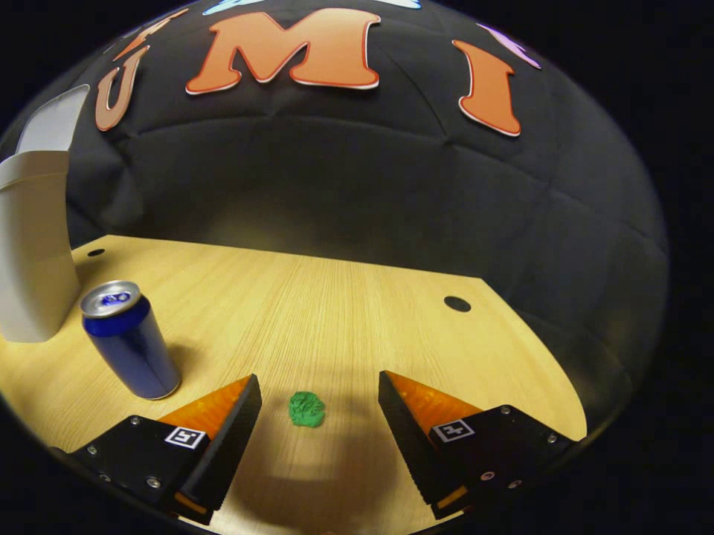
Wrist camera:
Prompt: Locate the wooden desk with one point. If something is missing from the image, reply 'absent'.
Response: column 309, row 312

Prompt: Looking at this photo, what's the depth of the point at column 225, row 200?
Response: 39.5 centimeters

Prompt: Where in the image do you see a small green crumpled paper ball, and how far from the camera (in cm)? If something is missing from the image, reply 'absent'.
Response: column 306, row 409, 15.2 centimeters

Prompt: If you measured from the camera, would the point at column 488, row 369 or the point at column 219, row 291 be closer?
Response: the point at column 488, row 369

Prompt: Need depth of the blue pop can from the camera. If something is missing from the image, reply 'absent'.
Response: 9.0 centimeters

